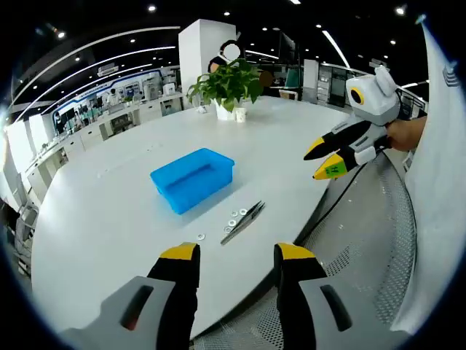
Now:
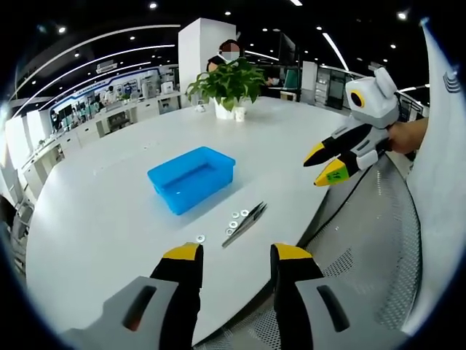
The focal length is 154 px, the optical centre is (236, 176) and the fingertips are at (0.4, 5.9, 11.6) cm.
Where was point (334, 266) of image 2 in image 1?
[332, 264]
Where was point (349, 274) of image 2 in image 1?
[346, 271]
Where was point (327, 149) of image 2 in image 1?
[326, 144]
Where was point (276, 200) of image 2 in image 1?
[274, 199]
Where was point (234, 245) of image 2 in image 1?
[232, 243]
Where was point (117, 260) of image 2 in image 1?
[121, 259]
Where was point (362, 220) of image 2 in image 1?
[358, 216]
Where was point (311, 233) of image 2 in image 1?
[307, 230]
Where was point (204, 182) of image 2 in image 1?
[204, 183]
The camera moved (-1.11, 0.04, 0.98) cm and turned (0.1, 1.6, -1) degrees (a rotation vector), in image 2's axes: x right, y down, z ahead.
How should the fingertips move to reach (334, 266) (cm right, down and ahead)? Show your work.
Same point in image 1: (332, 264)
Lens distortion: too large to triangulate
Depth ≈ 17.3 cm
Right of the camera ≈ 15.3 cm
Down from the camera ≈ 14.0 cm
From the fingertips = (right, down, depth) − fingertips = (15.3, 14.0, 17.3) − (0.4, 5.9, 11.6) = (14.9, 8.1, 5.7) cm
Would the fingertips close on that exact spot? no
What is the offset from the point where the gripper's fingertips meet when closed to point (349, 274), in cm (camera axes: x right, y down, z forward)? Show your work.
Same point in image 1: (346, 271)
Lens distortion: too large to triangulate
Depth ≈ 14.0 cm
Right of the camera ≈ 16.2 cm
Down from the camera ≈ 14.0 cm
From the fingertips = (right, down, depth) − fingertips = (16.2, 14.0, 14.0) − (0.4, 5.9, 11.6) = (15.8, 8.1, 2.4) cm
Would the fingertips close on that exact spot? no
